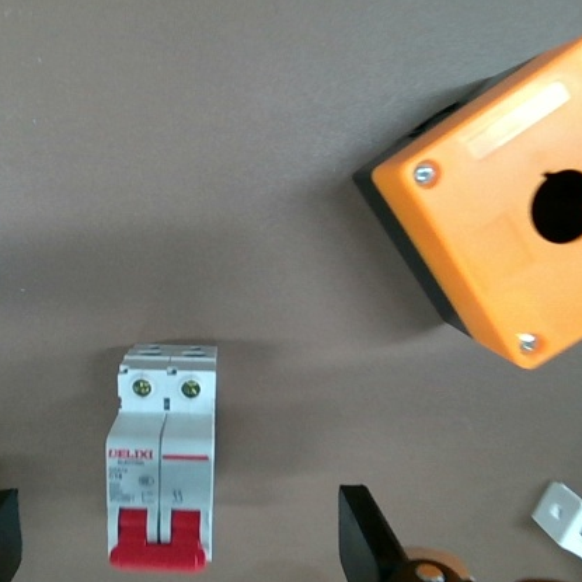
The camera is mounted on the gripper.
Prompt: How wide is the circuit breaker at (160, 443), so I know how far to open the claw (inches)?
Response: 1.4

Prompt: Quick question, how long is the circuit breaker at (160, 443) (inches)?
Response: 3.3

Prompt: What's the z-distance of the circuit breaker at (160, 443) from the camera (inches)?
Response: 7.0

